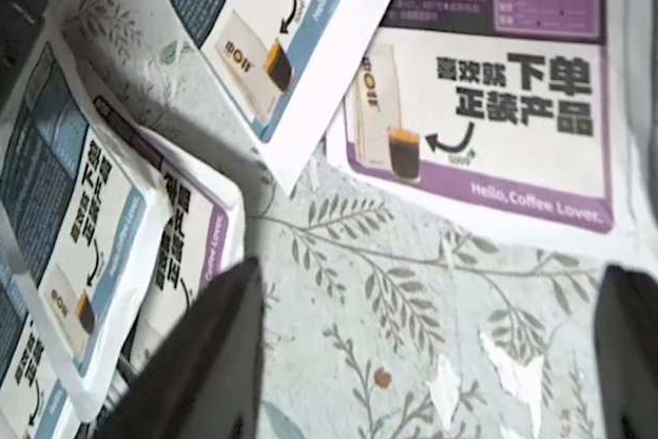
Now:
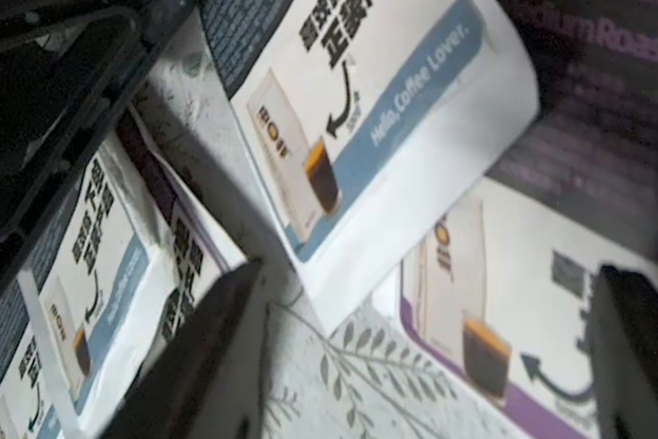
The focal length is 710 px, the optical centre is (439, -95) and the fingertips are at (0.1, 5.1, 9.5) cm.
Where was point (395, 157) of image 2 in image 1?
[332, 33]
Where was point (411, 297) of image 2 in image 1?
[353, 138]
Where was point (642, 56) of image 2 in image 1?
out of view
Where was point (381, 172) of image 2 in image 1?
[324, 49]
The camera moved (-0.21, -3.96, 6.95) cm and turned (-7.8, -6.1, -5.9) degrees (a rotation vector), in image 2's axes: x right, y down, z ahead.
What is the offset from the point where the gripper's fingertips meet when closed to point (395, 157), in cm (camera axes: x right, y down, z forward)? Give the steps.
Match in image 1: (332, 33)
Lens distortion: small
Without the rotation = (332, 33) rotated by (7.8, 6.1, 5.9) degrees = (402, -73)
Parallax in y = -73 − 157 = -230 px
Pixels from centre = -73 − (-95) = 22 px
Depth = (focal length × move down − pixels from centre × move ahead) ÷ parallax = (710 × (-3.96) − 22 × 6.95) ÷ (-230) = (-2811.6 − 152.9) ÷ (-230) = -2964.5 ÷ (-230) = 12.9 cm
Right of the camera ≈ -0.8 cm
Down from the camera ≈ 4.3 cm
Offset = (right, down, depth) − fingertips = (-0.8, 4.3, 12.9) − (0.1, 5.1, 9.5) = (-0.9, -0.8, 3.4) cm
Is that point where the fingertips would close? no
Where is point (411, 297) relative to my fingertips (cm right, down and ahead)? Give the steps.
Match in image 1: (353, 138)
Lens distortion: small
Without the rotation = (353, 138) rotated by (7.8, 6.1, 5.9) degrees = (413, 28)
Parallax in y = 28 − 297 = -269 px
Pixels from centre = 28 − (-95) = 123 px
Depth = (focal length × move down − pixels from centre × move ahead) ÷ parallax = (710 × (-3.96) − 123 × 6.95) ÷ (-269) = (-2811.6 − 854.85) ÷ (-269) = -3666.45 ÷ (-269) = 13.6 cm
Right of the camera ≈ -0.5 cm
Down from the camera ≈ 7.0 cm
Offset = (right, down, depth) − fingertips = (-0.5, 7.0, 13.6) − (0.1, 5.1, 9.5) = (-0.6, 1.9, 4.1) cm
Is that point where the fingertips would close? no
